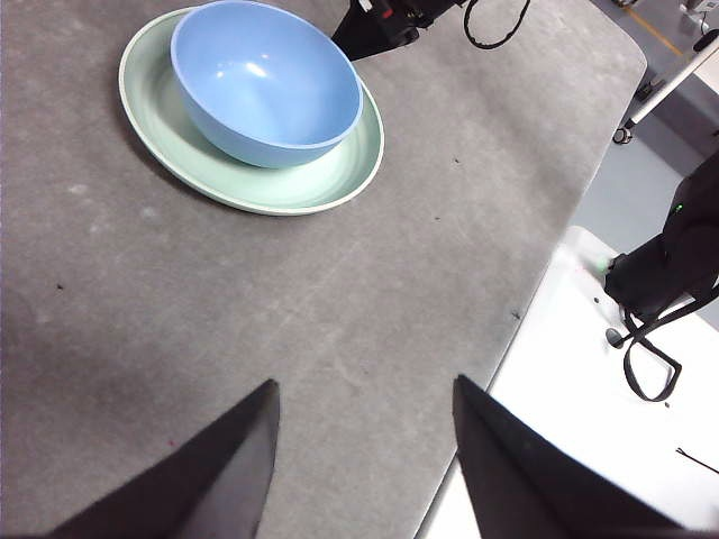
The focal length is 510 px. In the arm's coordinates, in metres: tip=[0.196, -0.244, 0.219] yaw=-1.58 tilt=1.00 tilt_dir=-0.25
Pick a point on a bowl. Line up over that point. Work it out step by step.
Bowl: pixel (264, 79)
Spot straight below the gripper: (246, 519)
Offset right in the picture ≈ -0.033 m, ignoring height (the point only appears right of the landing spot because of the viewpoint)
Offset up in the picture ≈ 0.325 m
Picture right, in the arm's axes = (cos(yaw), sin(yaw)) = (cos(-1.58), sin(-1.58)) = (-0.009, -1.000)
Picture up, in the arm's axes = (-sin(yaw), cos(yaw)) = (1.000, -0.009)
Move = offset right × picture right + offset up × picture up = -0.033 × (-0.009, -1.000) + 0.325 × (1.000, -0.009) = (0.325, 0.030) m
Goal = tip + move = (0.196, -0.244) + (0.325, 0.030) = (0.521, -0.214) m
Length of the move = √(0.325² + 0.030²) = 0.326 m
Already lined up (within 0.02 m)? 0.326 ≥ 0.02, so no
